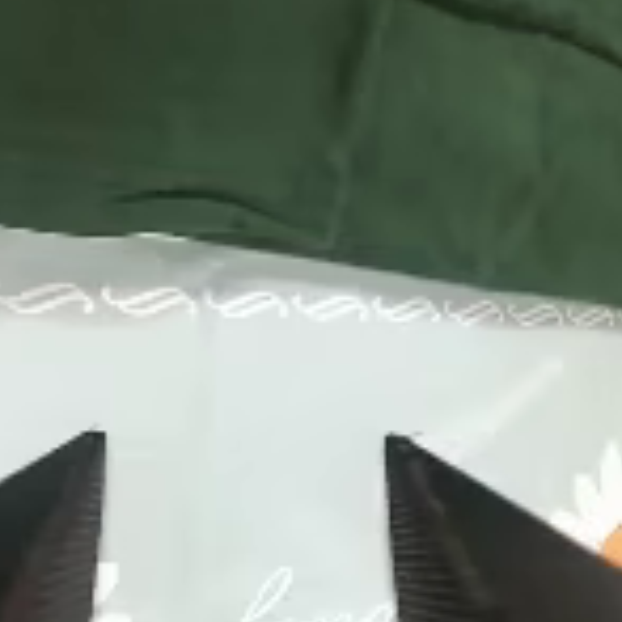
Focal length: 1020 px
[request] Can you measure point 285,129 to point 95,311? Give it in meters. A rough figure will do. Digits only.
[reply] 0.08
[request] If I'm looking through this camera, how far away is point 285,129? Give it in meters. A rough figure will do. Digits only.
[reply] 0.32
[request] Give the depth of point 95,311 relative to the camera. Give it in meters. A rough figure will do. Digits only.
[reply] 0.30
[request] Say the depth of point 40,416. Give it in meters. A rough figure will do. Digits only.
[reply] 0.29
